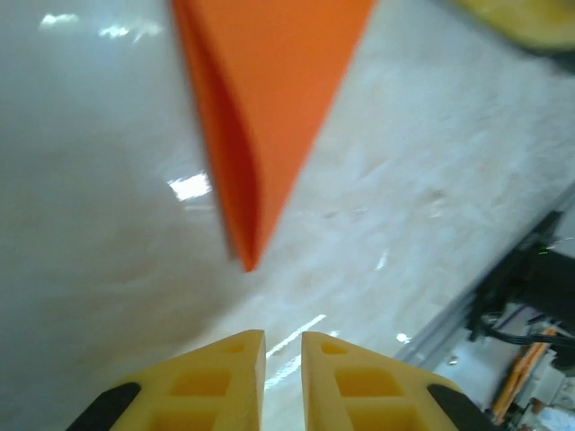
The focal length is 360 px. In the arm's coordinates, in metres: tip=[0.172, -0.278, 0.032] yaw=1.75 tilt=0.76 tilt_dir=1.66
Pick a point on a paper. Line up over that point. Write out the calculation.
Paper: at (269, 108)
Where the gripper would land: (241, 310)
Gap right in the picture ≈ 0.010 m
Gap up in the picture ≈ 0.058 m
Picture right, in the arm's axes = (cos(yaw), sin(yaw)) = (cos(1.75), sin(1.75)) = (-0.178, 0.984)
Picture up, in the arm's axes = (-sin(yaw), cos(yaw)) = (-0.984, -0.178)
Move = gap right × picture right + gap up × picture up = 0.010 × (-0.178, 0.984) + 0.058 × (-0.984, -0.178) = (-0.059, 0.000) m
New position = tip + move = (0.172, -0.278) + (-0.059, 0.000) = (0.113, -0.278) m
Distance to move = √((-0.059)² + 0.000²) = 0.059 m
Already lined up (within 0.02 m)? 0.059 ≥ 0.02, so no
